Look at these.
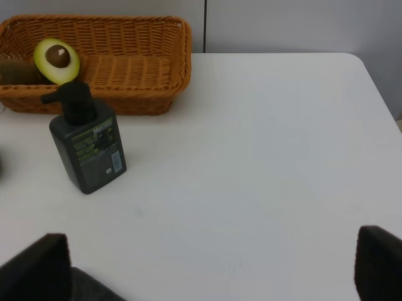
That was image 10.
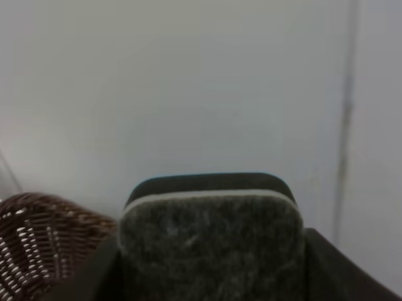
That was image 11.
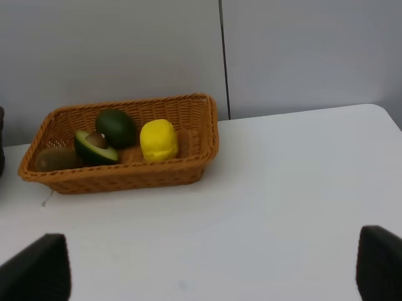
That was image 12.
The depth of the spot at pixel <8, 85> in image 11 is 358 millimeters.
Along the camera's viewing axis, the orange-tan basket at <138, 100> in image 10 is 513 millimeters out.
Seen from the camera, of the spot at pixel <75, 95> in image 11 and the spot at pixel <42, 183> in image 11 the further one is the spot at pixel <42, 183> in image 11.
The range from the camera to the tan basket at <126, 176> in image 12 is 548 millimeters.
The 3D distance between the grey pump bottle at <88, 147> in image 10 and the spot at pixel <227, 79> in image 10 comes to 290 millimeters.
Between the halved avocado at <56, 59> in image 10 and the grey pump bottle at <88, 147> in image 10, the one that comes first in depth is the grey pump bottle.
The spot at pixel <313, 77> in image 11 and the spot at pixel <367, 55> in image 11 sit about 28 millimeters from each other.
